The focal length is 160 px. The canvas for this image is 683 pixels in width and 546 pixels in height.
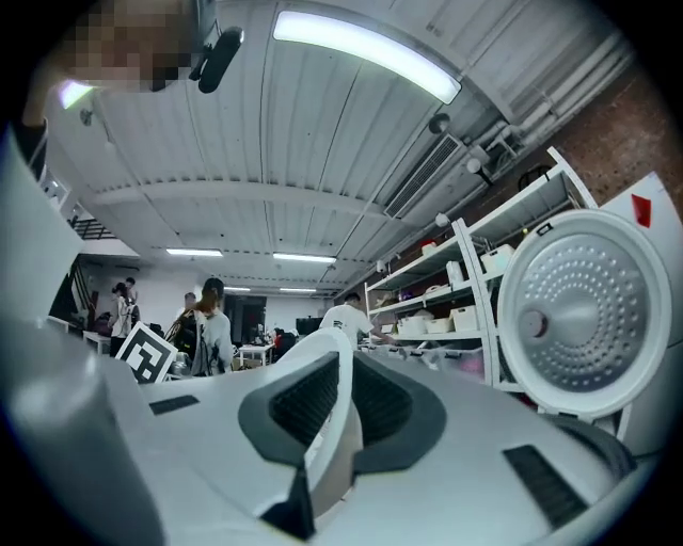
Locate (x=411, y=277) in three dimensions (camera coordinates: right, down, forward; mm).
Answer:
(985, 49, 2297)

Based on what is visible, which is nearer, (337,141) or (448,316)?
(337,141)

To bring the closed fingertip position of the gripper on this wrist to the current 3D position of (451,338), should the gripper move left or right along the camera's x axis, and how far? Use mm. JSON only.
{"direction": "right", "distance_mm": 964}

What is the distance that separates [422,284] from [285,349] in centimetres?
375.1

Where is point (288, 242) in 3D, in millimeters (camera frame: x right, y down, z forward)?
(-1135, -642, 3099)

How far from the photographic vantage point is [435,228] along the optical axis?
2169mm

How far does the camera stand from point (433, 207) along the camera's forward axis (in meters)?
1.847

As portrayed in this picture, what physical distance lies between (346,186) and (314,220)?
0.836 meters

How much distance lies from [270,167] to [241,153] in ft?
1.185

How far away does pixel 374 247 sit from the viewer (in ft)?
11.582

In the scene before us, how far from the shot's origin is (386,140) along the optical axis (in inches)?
52.41

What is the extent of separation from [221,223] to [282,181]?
147.0 cm

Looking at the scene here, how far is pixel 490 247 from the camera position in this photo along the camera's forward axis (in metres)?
1.363

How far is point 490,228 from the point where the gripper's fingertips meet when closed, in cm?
165.2

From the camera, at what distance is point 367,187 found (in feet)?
6.379

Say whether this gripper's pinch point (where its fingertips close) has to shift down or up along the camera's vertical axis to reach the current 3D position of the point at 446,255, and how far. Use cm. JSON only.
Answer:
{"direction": "up", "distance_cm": 25.8}

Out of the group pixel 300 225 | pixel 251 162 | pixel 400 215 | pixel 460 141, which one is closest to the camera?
pixel 460 141

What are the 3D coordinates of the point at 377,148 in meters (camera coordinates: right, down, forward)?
(0.337, -1.330, 1.429)

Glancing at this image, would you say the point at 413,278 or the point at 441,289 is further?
the point at 413,278

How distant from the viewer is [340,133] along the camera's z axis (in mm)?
1266

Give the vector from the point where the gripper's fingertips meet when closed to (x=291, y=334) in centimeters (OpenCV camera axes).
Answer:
(-153.6, 168.0, 426.7)

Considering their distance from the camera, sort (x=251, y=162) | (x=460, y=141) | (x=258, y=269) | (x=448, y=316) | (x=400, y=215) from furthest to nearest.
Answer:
1. (x=258, y=269)
2. (x=400, y=215)
3. (x=448, y=316)
4. (x=251, y=162)
5. (x=460, y=141)

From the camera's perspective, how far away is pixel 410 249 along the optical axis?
8.937ft

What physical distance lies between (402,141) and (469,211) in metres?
1.169

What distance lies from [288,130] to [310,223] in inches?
59.25

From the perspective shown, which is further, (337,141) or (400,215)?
(400,215)

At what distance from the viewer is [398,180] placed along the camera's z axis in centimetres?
184.2
